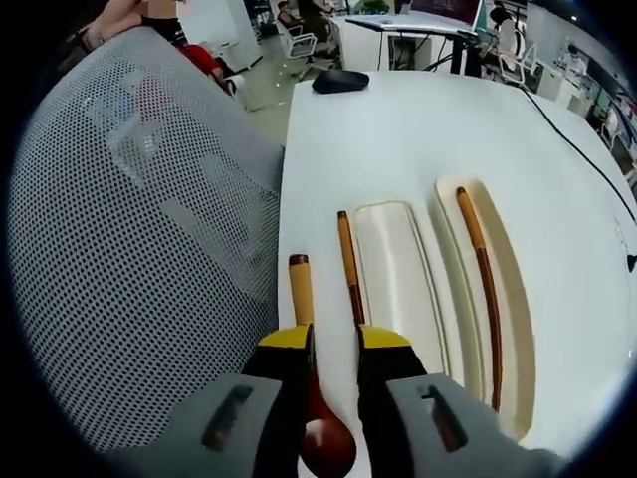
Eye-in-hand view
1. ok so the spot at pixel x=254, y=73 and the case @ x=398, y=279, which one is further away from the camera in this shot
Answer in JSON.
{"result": "spot at pixel x=254, y=73"}
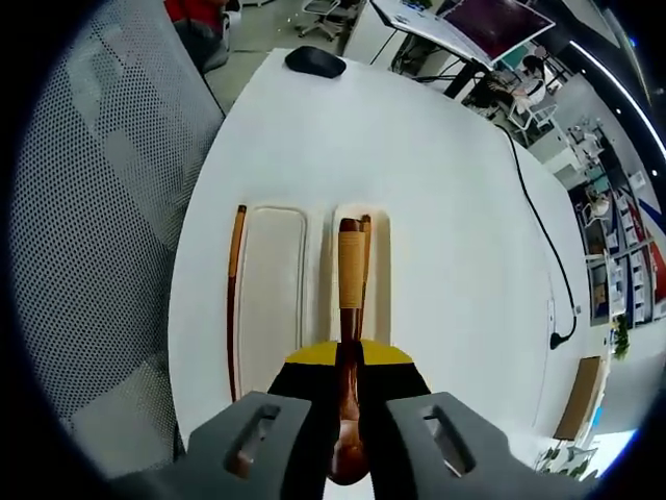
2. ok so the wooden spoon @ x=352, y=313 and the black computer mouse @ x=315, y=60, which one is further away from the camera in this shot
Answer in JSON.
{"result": "black computer mouse"}
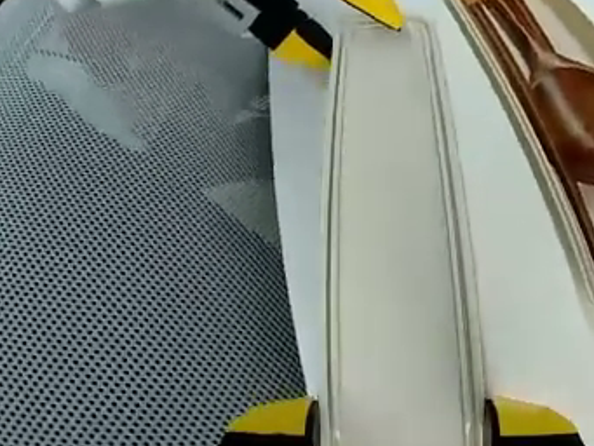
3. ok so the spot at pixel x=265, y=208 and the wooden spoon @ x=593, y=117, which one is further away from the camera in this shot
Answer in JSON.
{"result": "spot at pixel x=265, y=208"}
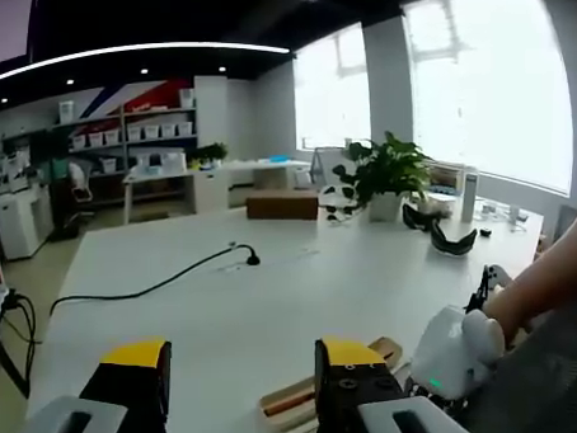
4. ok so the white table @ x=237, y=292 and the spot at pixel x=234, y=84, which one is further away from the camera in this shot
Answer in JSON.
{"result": "spot at pixel x=234, y=84"}
